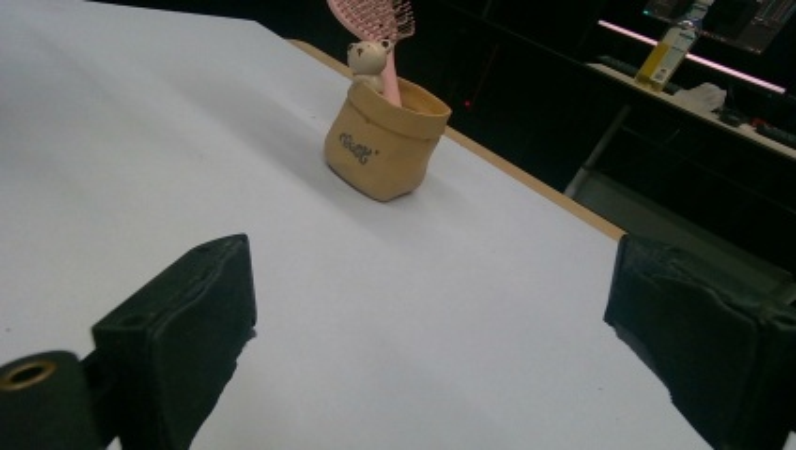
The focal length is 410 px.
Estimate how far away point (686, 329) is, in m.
0.07
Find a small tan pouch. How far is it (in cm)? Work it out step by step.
Location: (382, 137)
Opposite edges: (338, 115), (429, 157)
Apparent size = sqrt((429 - 338)^2 + (157 - 115)^2) = 100 px
Actual size: about 7.5 cm
Depth = focal length * actual size / apparent size = 410 * 7.5 / 100 = 30.8 cm
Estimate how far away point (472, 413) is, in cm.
19.1
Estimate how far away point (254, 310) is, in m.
0.09
